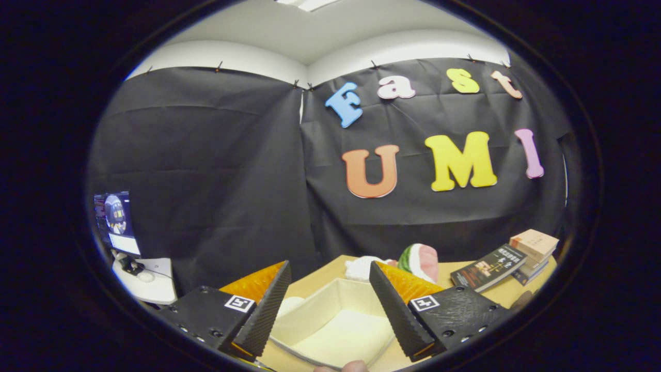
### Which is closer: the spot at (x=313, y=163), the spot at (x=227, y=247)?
The spot at (x=227, y=247)

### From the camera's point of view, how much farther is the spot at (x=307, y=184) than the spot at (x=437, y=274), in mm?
Approximately 728 mm

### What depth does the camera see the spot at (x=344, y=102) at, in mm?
Approximately 1002 mm

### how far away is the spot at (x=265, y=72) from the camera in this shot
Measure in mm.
Approximately 991 mm

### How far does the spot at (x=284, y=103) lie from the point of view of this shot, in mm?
Approximately 1044 mm

